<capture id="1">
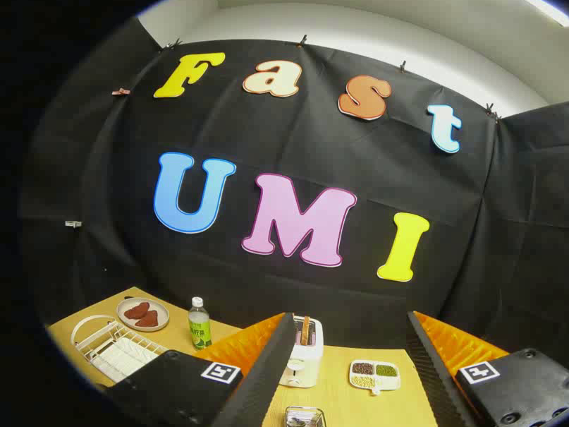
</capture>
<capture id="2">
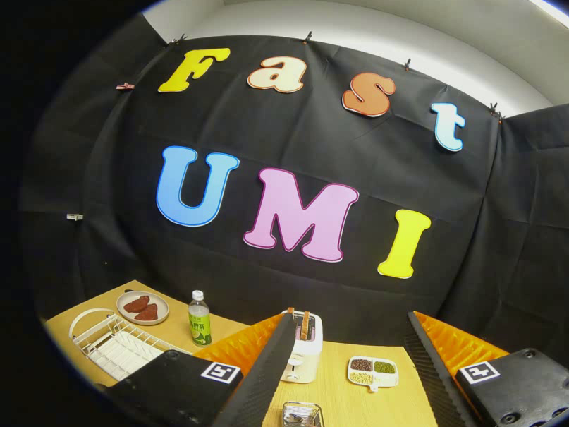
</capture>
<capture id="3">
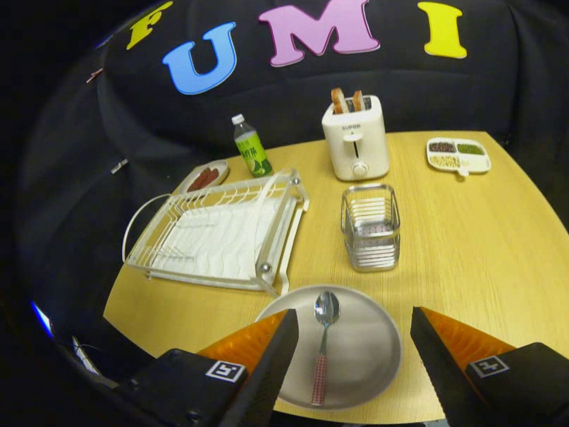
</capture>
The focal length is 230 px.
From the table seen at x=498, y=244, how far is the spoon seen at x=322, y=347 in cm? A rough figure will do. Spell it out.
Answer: Thirty-one centimetres.
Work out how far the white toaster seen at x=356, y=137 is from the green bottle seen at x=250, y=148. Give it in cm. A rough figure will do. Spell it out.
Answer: Twenty-six centimetres.
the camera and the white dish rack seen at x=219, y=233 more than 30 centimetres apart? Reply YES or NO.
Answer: YES.
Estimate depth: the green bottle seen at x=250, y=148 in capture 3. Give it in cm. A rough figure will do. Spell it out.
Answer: Fifty-four centimetres.
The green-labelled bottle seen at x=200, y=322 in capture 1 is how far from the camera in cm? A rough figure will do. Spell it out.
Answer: Forty-nine centimetres.
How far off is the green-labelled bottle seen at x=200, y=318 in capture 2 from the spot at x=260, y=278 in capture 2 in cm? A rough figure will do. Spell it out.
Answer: Twenty-nine centimetres.
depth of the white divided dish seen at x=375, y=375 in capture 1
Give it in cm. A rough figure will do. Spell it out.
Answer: Forty-six centimetres.
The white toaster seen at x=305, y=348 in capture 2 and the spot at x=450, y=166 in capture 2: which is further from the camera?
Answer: The spot at x=450, y=166 in capture 2.
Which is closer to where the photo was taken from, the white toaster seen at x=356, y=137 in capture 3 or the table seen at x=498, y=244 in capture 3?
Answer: The table.
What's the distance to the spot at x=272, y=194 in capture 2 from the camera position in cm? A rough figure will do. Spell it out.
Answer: Seventy-six centimetres.
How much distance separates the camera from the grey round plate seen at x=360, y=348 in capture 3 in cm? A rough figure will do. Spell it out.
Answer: Twenty-two centimetres.
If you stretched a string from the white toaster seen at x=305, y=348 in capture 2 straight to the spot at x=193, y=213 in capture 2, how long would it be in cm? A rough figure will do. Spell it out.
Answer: Fifty-eight centimetres.
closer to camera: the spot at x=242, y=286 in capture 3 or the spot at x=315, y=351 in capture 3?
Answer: The spot at x=315, y=351 in capture 3.
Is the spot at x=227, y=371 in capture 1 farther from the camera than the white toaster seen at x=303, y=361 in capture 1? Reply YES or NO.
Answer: NO.
